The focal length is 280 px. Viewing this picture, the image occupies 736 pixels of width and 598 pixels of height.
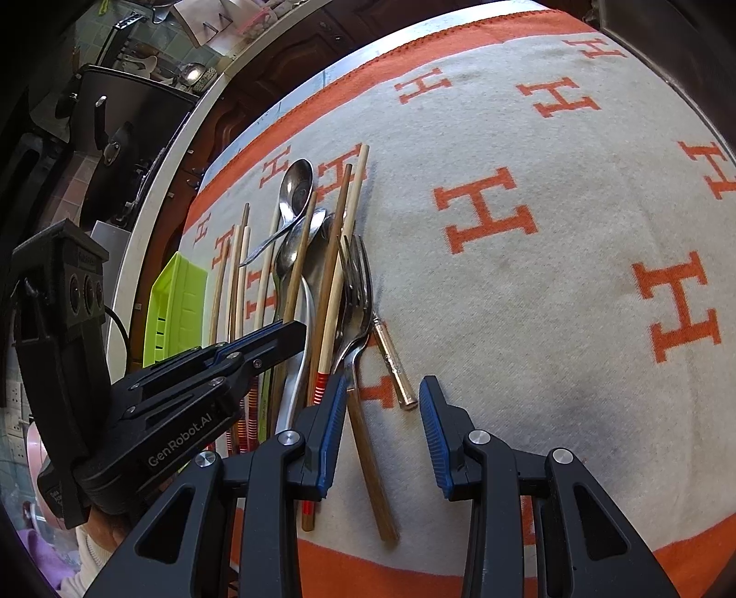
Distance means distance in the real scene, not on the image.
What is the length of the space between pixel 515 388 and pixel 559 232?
0.077 meters

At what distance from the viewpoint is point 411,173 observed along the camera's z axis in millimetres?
164

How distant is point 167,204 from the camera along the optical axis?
16.46 inches

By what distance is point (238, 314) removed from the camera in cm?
22.5

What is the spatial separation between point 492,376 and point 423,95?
215mm

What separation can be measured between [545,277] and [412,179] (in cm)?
10.2

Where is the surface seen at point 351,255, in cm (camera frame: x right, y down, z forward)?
(-1.7, -3.6, 16.0)

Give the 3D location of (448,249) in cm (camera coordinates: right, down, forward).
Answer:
(3.5, -3.5, 14.1)

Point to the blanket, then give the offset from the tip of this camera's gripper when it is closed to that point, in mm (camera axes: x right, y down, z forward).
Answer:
[552,285], offset (77, -50, -19)

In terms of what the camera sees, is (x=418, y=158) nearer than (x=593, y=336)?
No

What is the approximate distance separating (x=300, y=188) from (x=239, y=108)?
0.727 m

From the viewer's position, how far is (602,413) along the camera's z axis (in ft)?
0.285

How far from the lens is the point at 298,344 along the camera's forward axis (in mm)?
153

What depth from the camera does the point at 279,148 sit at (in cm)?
27.2

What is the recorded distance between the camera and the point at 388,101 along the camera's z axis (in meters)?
0.195

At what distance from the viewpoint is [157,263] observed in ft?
1.322

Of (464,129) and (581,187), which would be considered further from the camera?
(464,129)

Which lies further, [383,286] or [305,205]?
[305,205]
